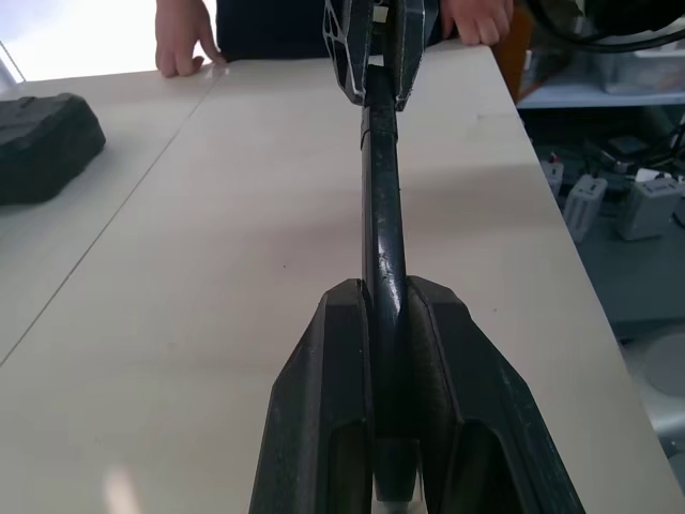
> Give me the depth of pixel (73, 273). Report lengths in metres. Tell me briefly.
From the viewpoint of this photo, pixel (73, 273) is 0.338 m away.
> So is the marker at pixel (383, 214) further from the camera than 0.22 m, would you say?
No.
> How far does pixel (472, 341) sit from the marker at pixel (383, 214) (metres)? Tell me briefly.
The vector from the marker at pixel (383, 214) to pixel (472, 341) has a length of 0.040 m.
